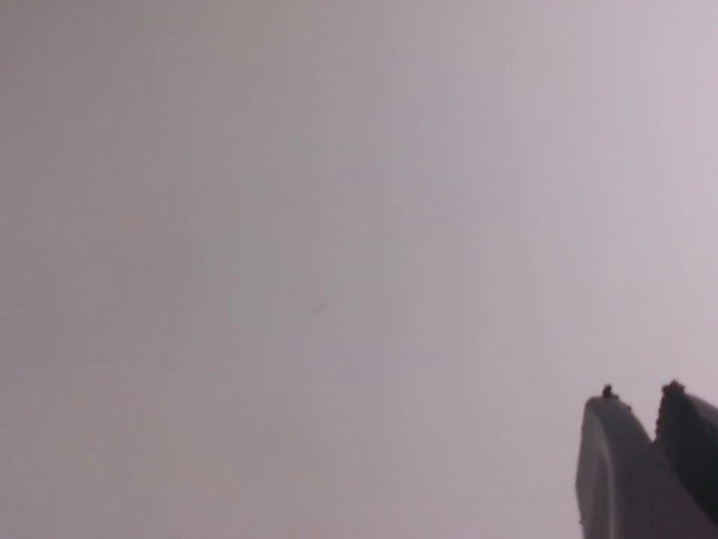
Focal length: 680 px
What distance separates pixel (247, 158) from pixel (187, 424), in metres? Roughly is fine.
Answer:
0.18 metres
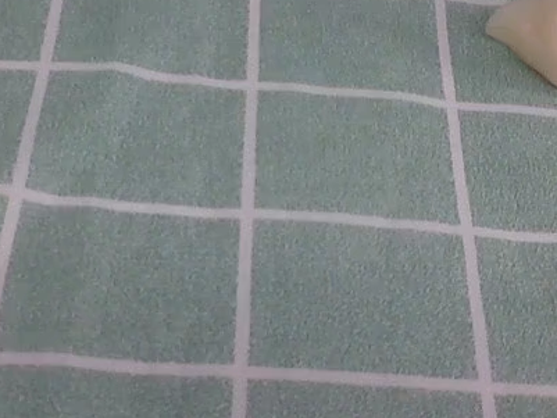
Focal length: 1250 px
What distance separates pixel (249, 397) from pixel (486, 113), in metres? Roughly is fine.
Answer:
0.10 metres
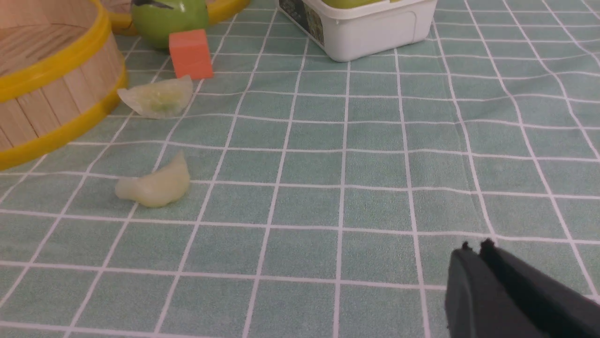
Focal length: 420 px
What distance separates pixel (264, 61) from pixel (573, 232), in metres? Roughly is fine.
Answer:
0.34 metres
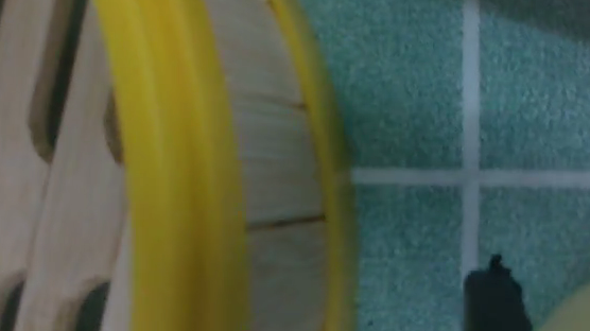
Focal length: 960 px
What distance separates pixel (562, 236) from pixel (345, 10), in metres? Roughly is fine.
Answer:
0.06 metres
